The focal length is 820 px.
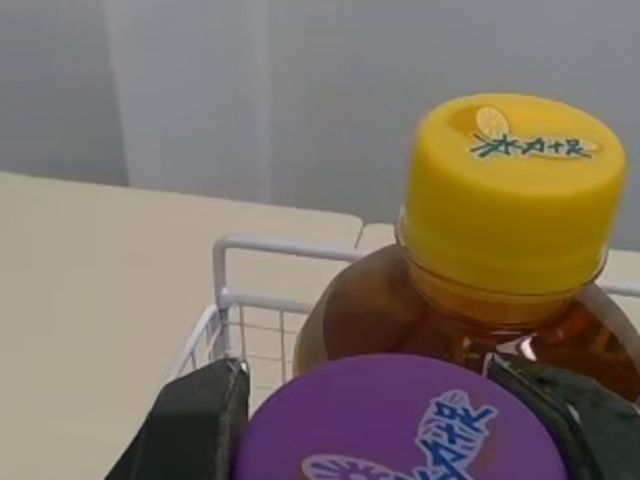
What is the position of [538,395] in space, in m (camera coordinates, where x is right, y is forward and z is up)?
(0.022, 0.082, -0.016)

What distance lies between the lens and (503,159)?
0.095 metres

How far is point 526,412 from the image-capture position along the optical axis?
0.256 feet

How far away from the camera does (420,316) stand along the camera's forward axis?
0.099 m

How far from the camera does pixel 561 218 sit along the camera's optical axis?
0.296 ft

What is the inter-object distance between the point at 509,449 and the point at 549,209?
0.093ft

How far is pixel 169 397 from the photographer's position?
3.14 inches

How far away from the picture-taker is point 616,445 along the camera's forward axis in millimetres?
71

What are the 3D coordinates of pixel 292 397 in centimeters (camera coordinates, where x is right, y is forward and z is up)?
(-0.3, 8.0, -1.6)

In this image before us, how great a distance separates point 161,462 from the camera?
68mm

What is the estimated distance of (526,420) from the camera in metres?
0.077

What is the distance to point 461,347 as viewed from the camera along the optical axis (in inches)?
3.86

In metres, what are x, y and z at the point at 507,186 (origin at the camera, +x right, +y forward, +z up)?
(0.020, 0.090, 0.006)
